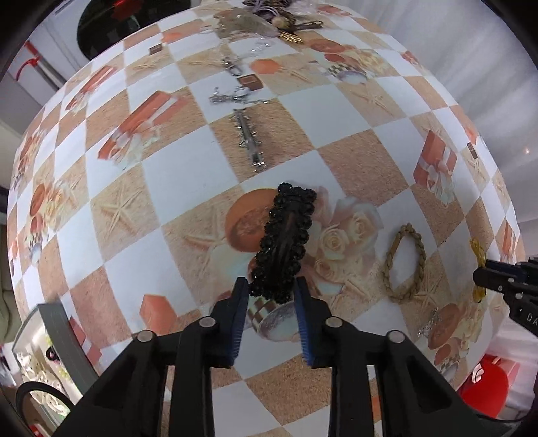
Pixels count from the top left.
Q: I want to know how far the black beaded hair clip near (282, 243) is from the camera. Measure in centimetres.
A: 12.5 cm
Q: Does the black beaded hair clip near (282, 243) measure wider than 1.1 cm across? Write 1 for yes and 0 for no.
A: 1
